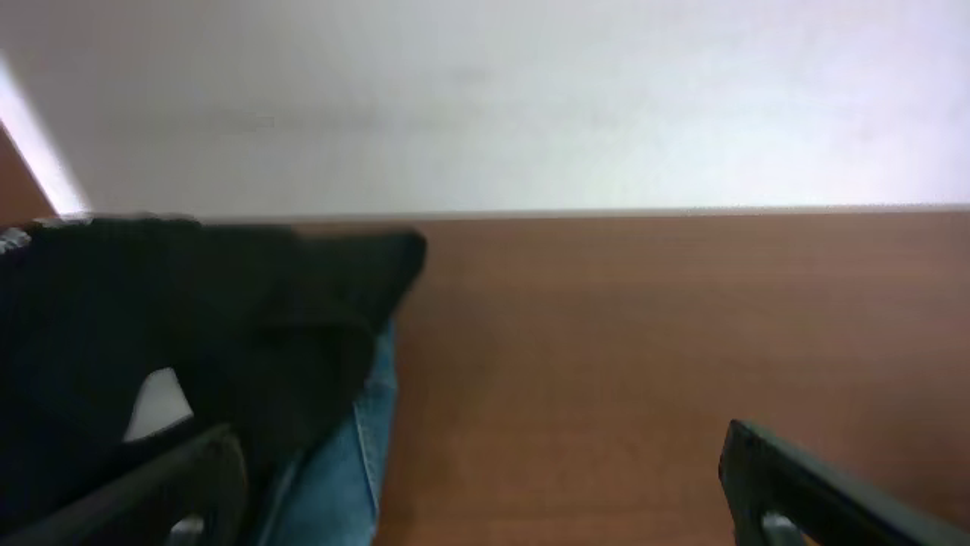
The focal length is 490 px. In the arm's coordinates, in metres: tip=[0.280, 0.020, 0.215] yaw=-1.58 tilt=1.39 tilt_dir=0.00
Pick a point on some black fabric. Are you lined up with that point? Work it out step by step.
Black fabric: at (250, 308)
Going straight down, the gripper lands: below the image
Error right in the image ~ -0.122 m
Error up in the image ~ 0.134 m
Image right, in the arm's axes = (cos(yaw), sin(yaw)) = (cos(-1.58), sin(-1.58)) = (-0.009, -1.000)
Image up, in the arm's axes = (-sin(yaw), cos(yaw)) = (1.000, -0.009)
Move = error right * image right + error up * image up = -0.122 * (-0.009, -1.000) + 0.134 * (1.000, -0.009) = (0.135, 0.121) m
Goal = tip + move = (0.280, 0.020) + (0.135, 0.121) = (0.415, 0.141) m
Distance to move = sqrt(0.135**2 + 0.121**2) = 0.181 m
Lined up (within 0.02 m)? 0.181 >= 0.02, so no
